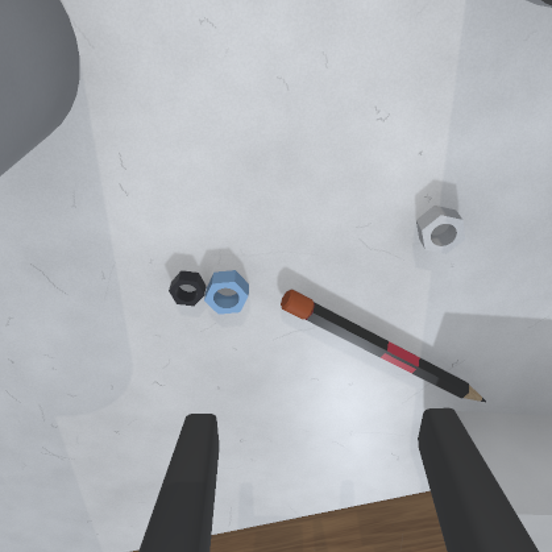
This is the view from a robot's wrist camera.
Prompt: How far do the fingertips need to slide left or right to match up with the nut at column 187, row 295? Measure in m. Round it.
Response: Left 0.05 metres.

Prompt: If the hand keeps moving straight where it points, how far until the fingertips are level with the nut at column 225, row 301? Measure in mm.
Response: Roughly 91 millimetres.

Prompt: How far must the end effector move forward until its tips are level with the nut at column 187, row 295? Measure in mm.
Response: Roughly 91 millimetres.

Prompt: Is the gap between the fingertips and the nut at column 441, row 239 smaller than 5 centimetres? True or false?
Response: False.

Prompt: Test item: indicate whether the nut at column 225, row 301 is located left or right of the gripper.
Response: Left.

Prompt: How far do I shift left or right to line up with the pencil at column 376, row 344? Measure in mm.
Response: Right 35 millimetres.

